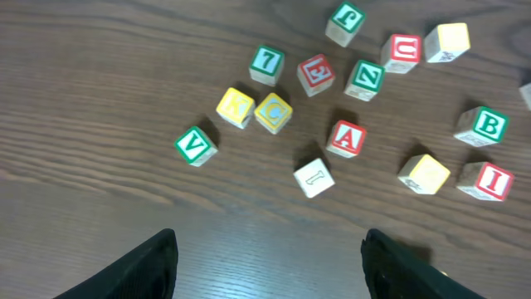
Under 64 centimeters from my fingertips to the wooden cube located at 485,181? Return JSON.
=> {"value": true}
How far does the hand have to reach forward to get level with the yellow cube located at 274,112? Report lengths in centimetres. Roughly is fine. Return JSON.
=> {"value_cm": 20}
